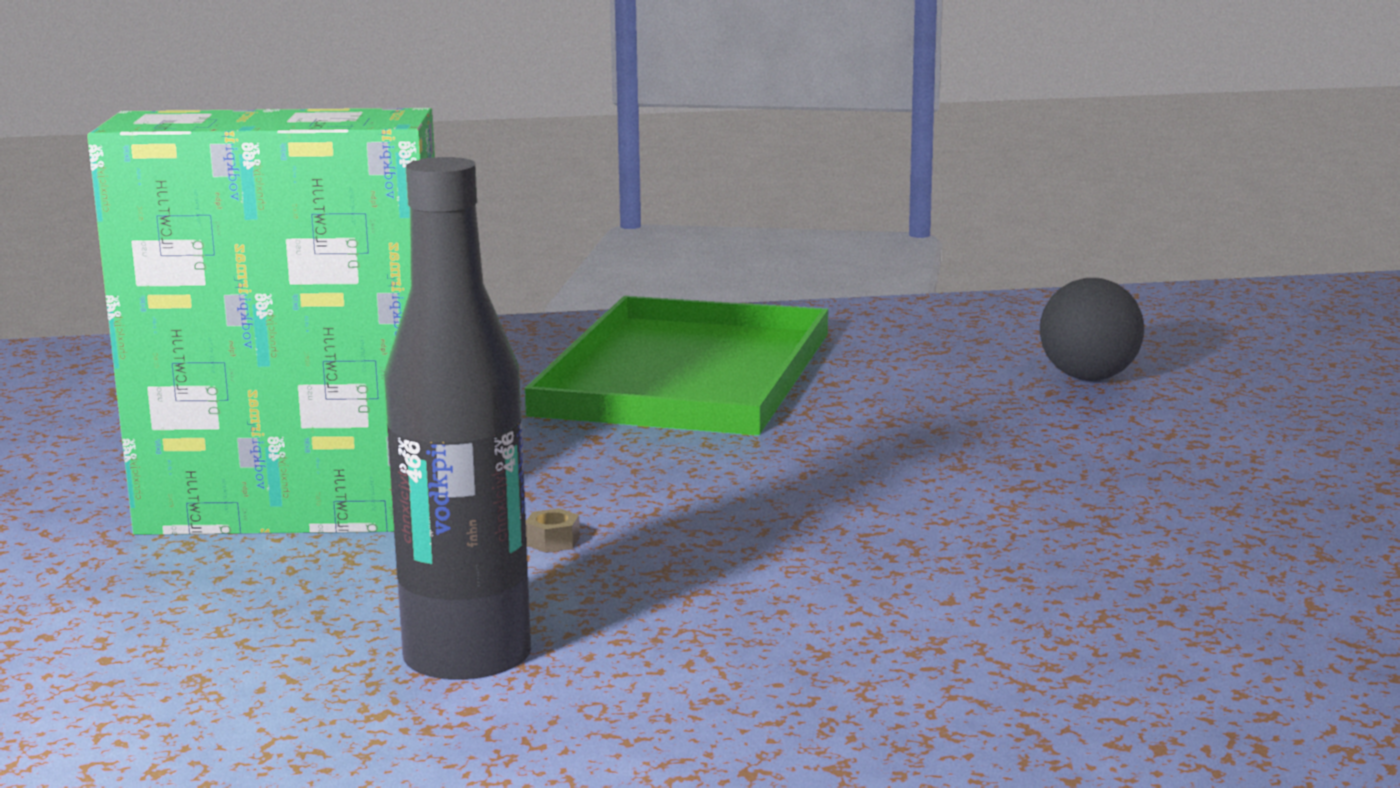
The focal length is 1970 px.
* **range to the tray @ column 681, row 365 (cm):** 130.9
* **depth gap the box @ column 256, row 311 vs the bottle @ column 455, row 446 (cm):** 15.8
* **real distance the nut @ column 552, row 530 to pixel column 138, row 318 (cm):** 23.9
